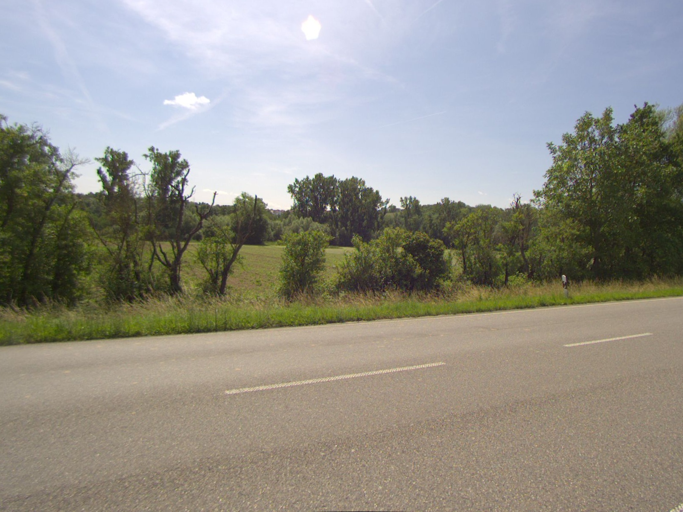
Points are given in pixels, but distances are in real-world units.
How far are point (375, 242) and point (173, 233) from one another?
8925mm

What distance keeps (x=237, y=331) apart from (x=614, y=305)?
1185 centimetres

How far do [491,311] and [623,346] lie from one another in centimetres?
461

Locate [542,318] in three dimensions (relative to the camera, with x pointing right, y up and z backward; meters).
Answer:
(5.02, -1.51, -10.22)

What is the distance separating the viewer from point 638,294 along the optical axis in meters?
17.0

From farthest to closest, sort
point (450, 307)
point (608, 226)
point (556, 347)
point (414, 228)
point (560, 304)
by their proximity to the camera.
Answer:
point (608, 226) > point (414, 228) > point (560, 304) > point (450, 307) > point (556, 347)

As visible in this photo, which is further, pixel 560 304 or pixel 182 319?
pixel 560 304

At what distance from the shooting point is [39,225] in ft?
46.8

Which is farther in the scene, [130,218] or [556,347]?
[130,218]

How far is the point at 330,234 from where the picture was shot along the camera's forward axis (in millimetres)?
16087

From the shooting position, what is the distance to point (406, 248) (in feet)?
64.0

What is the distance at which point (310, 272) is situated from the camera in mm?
16515

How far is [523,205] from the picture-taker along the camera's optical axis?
92.4 feet

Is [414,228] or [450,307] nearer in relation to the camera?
[450,307]

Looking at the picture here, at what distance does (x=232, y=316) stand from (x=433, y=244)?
1234 centimetres

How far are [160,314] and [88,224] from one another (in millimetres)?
8317

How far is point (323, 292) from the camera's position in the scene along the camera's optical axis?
58.3 ft

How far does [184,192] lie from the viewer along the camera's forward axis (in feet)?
53.7

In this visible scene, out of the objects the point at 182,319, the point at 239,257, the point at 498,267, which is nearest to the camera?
the point at 182,319

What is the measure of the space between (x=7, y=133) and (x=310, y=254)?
10.4 m

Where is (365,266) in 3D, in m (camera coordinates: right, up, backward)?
(1.06, -0.43, -18.50)

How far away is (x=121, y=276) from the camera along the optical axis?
15005 mm

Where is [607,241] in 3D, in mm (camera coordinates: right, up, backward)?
(19783, 1036, -30295)
